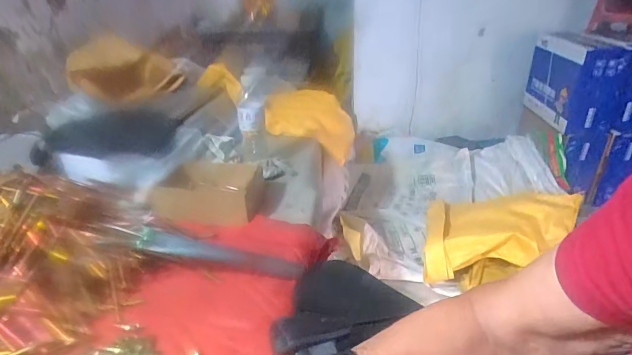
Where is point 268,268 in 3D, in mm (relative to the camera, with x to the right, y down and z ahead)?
(-68, 131, 557)

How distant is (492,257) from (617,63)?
1007mm

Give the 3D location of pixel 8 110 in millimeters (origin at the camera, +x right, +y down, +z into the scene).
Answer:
(-948, -207, 1193)

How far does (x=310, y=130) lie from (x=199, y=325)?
906mm

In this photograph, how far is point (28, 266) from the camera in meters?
0.515

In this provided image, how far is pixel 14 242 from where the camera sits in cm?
51.9

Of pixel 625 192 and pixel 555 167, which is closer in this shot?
pixel 625 192

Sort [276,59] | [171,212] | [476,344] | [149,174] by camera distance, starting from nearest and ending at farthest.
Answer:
[476,344], [171,212], [149,174], [276,59]

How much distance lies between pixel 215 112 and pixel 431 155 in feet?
3.016

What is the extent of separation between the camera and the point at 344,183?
1278mm

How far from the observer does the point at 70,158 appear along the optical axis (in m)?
0.883

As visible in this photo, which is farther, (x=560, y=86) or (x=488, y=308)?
(x=560, y=86)

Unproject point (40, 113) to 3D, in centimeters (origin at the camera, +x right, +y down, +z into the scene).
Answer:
(-91.7, -21.1, 128.7)

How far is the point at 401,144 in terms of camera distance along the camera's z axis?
1753mm

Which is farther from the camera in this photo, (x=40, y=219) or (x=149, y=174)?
(x=149, y=174)

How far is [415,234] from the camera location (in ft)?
4.604

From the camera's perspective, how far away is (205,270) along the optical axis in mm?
583

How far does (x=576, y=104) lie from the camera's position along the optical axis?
1557 mm

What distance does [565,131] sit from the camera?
5.243 ft

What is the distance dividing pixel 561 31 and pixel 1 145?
2.160 meters

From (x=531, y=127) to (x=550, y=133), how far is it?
0.079 meters

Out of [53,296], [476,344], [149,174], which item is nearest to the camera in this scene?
[476,344]

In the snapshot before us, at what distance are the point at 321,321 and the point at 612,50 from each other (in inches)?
67.19
